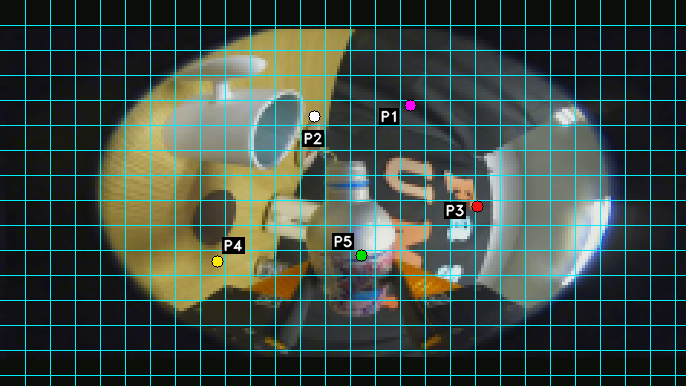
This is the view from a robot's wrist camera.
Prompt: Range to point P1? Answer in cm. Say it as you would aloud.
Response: seventy-eight centimetres

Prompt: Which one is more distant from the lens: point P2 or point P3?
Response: point P3

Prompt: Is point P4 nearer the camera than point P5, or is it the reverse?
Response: point P5

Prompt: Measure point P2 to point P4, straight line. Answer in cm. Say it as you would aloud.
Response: fifty-six centimetres

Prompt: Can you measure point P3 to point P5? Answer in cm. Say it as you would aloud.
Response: one hundred seventeen centimetres

